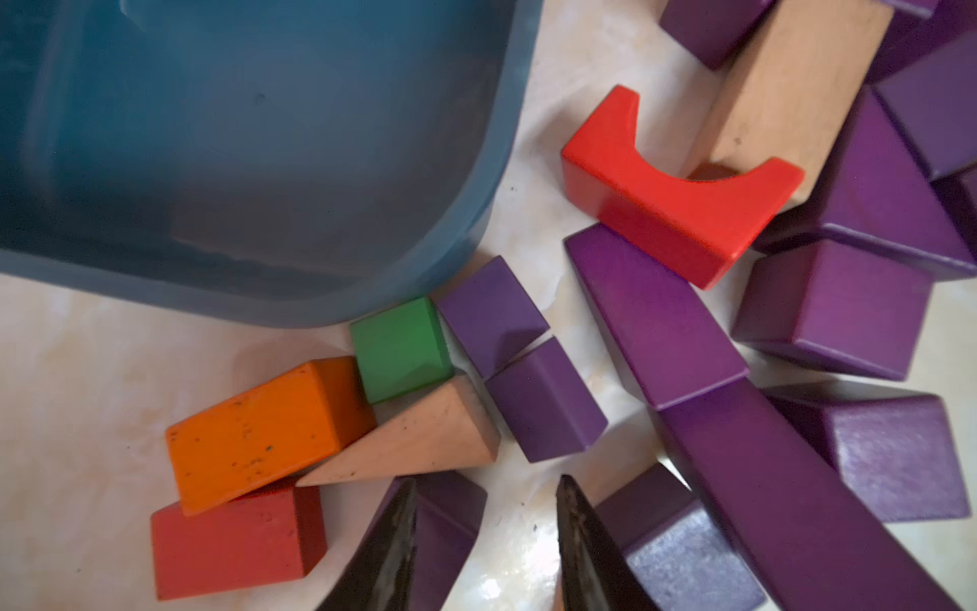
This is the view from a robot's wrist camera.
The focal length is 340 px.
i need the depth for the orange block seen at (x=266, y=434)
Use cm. About 11.0 centimeters.
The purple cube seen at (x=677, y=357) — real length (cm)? Approximately 5.4 centimeters.
